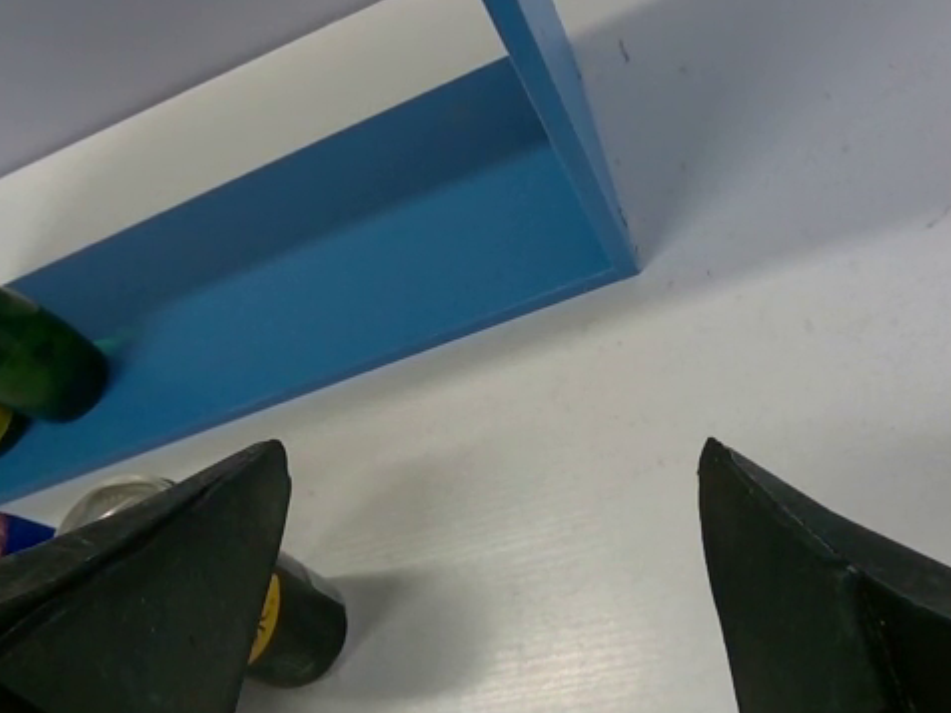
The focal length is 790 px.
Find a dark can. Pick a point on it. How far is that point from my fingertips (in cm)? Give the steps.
Where the fingertips would meet: at (490, 465), depth: about 14.9 cm
Dark can: at (298, 640), depth: about 35.2 cm
Ahead = object depth - fingertip depth = 35.2 - 14.9 = 20.3 cm
Right of the fingertips: about -9.4 cm
Down from the fingertips: about 10.4 cm
Total distance = sqrt(ahead^2 + right^2 + down^2) = sqrt(20.3^2 + (-9.4)^2 + 10.4^2) = 24.7 cm
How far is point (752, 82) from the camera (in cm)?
45.3
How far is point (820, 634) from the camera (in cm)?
8.7
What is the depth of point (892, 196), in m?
0.390
